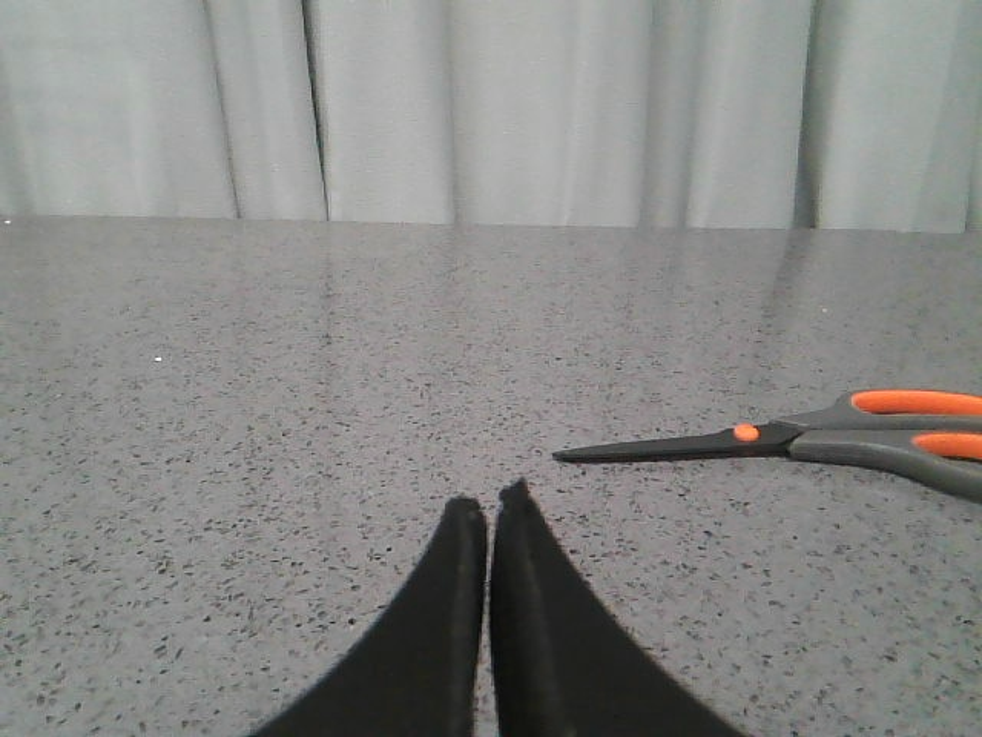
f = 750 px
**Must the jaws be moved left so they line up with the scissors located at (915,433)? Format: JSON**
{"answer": false}

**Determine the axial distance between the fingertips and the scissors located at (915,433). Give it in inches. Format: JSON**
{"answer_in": 7.1}

